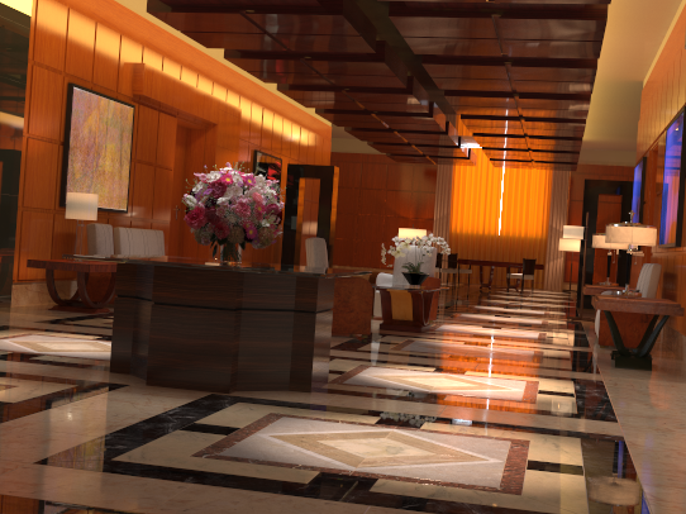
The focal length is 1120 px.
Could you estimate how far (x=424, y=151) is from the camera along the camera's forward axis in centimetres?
2706

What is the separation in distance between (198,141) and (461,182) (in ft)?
54.7

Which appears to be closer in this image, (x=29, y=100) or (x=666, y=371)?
(x=666, y=371)

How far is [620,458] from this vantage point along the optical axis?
17.6ft

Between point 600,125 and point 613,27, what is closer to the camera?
point 613,27

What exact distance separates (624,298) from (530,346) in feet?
5.27

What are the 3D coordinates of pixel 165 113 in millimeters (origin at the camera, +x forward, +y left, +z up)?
(16253, 2603, 2102)

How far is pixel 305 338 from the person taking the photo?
685cm

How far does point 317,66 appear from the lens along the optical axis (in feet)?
49.4

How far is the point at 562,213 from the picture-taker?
109 ft

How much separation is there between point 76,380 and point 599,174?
92.5ft

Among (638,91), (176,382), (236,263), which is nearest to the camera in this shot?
(176,382)

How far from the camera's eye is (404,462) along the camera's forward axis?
15.9ft

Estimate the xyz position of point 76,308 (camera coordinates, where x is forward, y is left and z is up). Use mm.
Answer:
(11900, 2856, -549)

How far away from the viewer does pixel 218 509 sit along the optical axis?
12.4ft

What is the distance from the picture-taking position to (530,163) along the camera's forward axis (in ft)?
94.3

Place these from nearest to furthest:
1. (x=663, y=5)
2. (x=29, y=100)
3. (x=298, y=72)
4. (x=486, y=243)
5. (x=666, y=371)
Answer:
(x=666, y=371)
(x=29, y=100)
(x=663, y=5)
(x=298, y=72)
(x=486, y=243)

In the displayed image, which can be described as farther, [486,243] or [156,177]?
[486,243]

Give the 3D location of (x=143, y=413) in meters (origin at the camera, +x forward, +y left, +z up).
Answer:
(5.61, 1.00, -0.79)

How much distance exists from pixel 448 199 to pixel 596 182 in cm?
1208

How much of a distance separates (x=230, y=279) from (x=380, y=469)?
2156 mm

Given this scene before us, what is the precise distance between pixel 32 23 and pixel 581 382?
279 inches

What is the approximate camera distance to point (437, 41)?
1270cm
